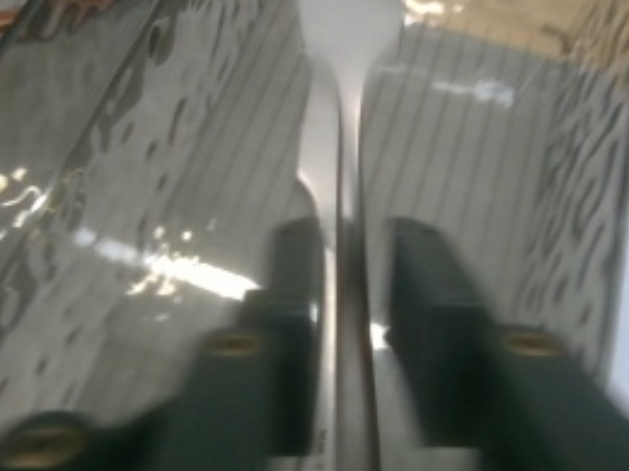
From the lens, the surface at 151,105 is about 0.186 meters away.
Measured from the camera, the surface at 460,208 is 0.225 meters away.
The z-distance from the camera to the surface at 255,105 is 0.241 meters.
The depth of the surface at 497,399 is 0.061 meters.
Of the surface at 593,295 and the surface at 129,30, the shallower in depth is the surface at 593,295.
The distance between the lens and the surface at 117,276 is 0.201 meters.
